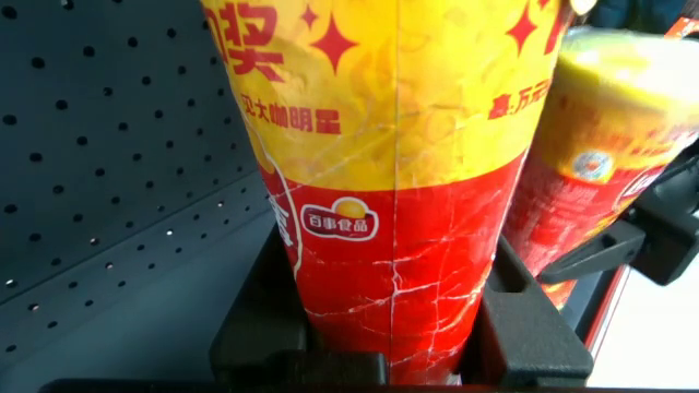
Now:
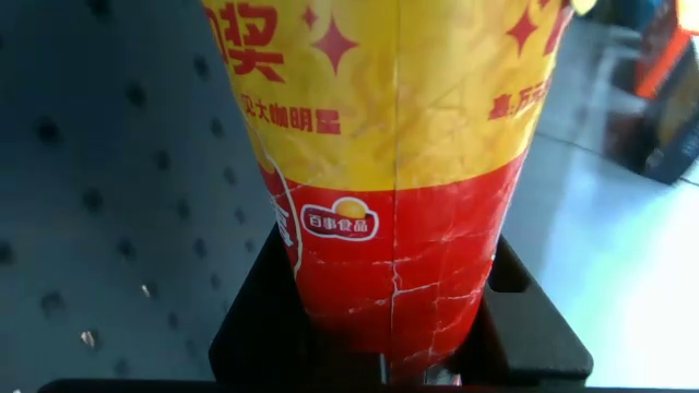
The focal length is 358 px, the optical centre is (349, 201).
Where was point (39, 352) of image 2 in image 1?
[183, 125]
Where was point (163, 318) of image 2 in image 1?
[229, 143]
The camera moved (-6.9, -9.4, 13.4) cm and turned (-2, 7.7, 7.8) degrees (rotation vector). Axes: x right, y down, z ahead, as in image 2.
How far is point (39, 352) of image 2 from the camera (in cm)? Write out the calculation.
Match in image 1: (183, 125)
Lens distortion: small
Without the rotation = (183, 125) rotated by (2, -7.7, -7.8) degrees = (108, 134)
Parallax in y = 134 − 352 = -218 px
Pixels from centre = 134 − 201 = -67 px
Depth = (focal length × move down − pixels from centre × move ahead) ÷ parallax = (358 × (-9.4) − (-67) × 13.4) ÷ (-218) = (-3365.2 − (-897.8)) ÷ (-218) = -2467.4 ÷ (-218) = 11.3 cm
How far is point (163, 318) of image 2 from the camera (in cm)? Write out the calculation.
Match in image 1: (229, 143)
Lens distortion: small
Without the rotation = (229, 143) rotated by (2, -7.7, -7.8) degrees = (164, 148)
Parallax in y = 148 − 318 = -170 px
Pixels from centre = 148 − 201 = -53 px
Depth = (focal length × move down − pixels from centre × move ahead) ÷ parallax = (358 × (-9.4) − (-53) × 13.4) ÷ (-170) = (-3365.2 − (-710.2)) ÷ (-170) = -2655 ÷ (-170) = 15.6 cm
